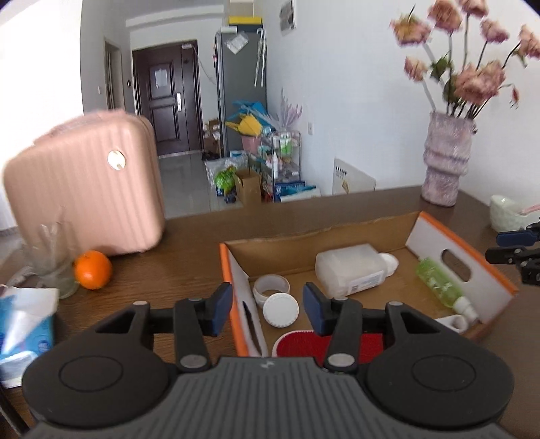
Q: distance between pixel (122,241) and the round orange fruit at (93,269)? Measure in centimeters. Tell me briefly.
I get 8.0 centimetres.
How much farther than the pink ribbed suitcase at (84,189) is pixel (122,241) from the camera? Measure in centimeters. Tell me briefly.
I'd say 6.3 centimetres.
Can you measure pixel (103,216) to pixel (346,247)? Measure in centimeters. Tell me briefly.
38.2 centimetres
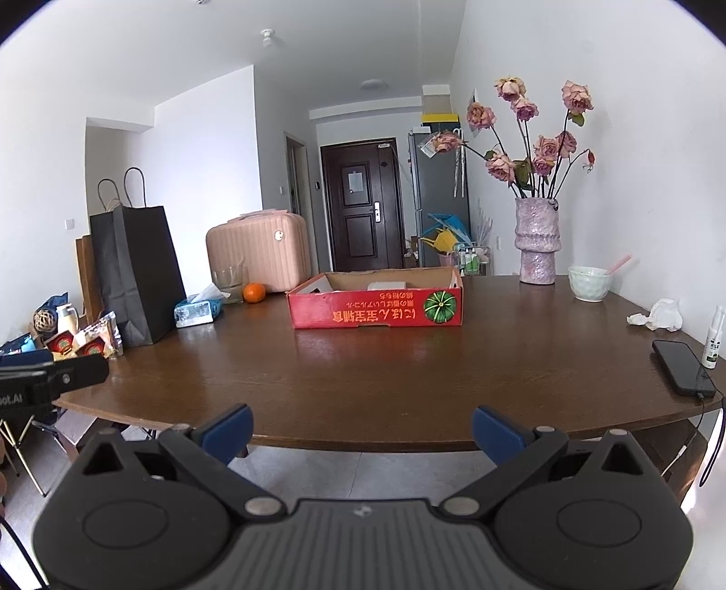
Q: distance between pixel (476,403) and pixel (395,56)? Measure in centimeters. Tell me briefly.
I get 366.1 centimetres.
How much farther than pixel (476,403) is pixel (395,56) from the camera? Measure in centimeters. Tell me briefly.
I'd say 227.6 centimetres.
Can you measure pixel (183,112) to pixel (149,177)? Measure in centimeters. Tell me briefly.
82.8 centimetres
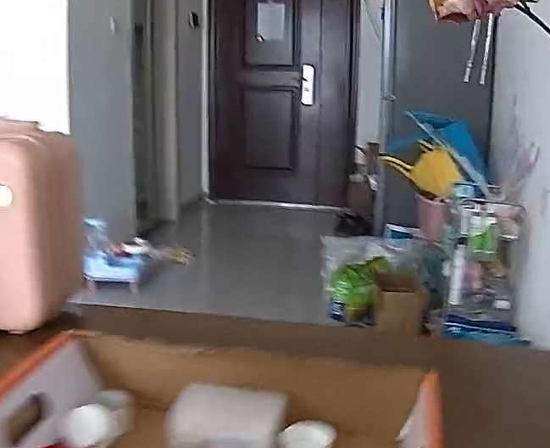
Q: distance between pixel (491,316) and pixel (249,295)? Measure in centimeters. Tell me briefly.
I get 134.8 centimetres.
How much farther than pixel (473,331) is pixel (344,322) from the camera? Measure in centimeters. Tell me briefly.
I'd say 69.8 centimetres.
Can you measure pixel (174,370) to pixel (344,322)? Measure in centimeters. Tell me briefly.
221.2 centimetres
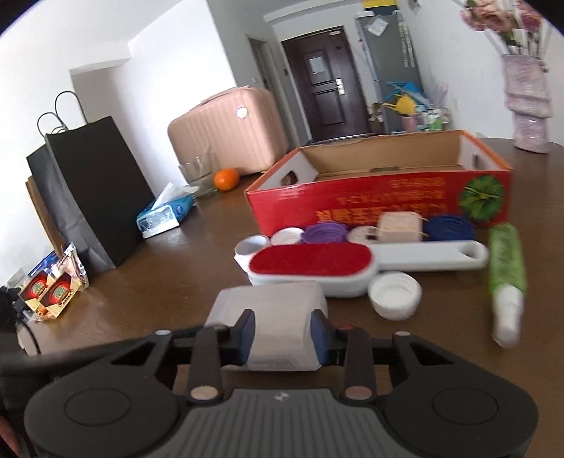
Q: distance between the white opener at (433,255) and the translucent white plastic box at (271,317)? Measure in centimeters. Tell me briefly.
I get 15.0 centimetres.
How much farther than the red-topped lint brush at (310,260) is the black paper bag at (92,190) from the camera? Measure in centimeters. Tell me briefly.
I'd say 18.2 centimetres.
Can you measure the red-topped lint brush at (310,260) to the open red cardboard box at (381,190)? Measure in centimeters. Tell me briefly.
11.2 centimetres
